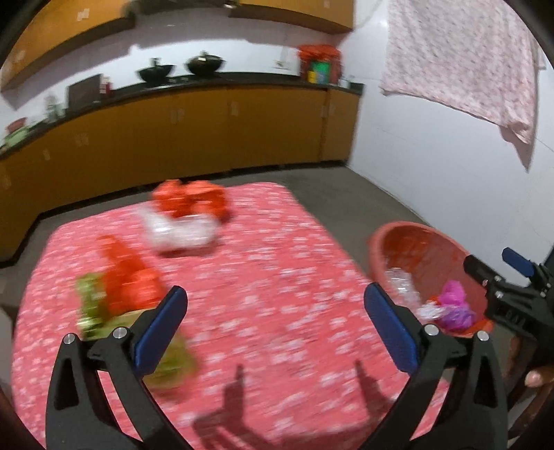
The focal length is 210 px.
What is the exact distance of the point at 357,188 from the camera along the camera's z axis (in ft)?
5.193

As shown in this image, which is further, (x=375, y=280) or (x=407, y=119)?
(x=407, y=119)

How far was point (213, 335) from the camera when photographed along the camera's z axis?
6.90 inches

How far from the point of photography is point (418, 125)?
3.648 feet

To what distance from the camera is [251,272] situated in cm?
24.5

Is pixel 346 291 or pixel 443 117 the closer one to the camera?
pixel 346 291

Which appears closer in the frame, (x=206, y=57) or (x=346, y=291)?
(x=346, y=291)

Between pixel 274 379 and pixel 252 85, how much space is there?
1539 mm

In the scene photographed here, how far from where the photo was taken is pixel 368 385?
138mm

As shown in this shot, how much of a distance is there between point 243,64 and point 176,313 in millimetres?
2066

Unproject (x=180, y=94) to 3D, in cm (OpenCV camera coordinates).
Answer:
(-61.7, -84.2, 108.7)

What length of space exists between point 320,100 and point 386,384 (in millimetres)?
1743

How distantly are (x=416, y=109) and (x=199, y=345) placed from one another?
1.650 meters

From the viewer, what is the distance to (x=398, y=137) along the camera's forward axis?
1310mm

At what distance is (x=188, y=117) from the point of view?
3.931ft

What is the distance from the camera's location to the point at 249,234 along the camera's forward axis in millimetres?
303

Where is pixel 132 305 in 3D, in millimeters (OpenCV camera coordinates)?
(-145, 81, 169)

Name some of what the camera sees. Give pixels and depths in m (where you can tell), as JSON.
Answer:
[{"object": "orange wrapper", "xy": [126, 277], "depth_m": 0.175}, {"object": "orange bag", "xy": [194, 197], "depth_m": 0.291}, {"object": "clear bag", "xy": [180, 232]}, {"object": "pink cloth table", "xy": [270, 277], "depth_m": 0.242}, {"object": "kitchen counter", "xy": [208, 83], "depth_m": 1.116}, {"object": "tub", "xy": [429, 249], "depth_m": 0.369}]
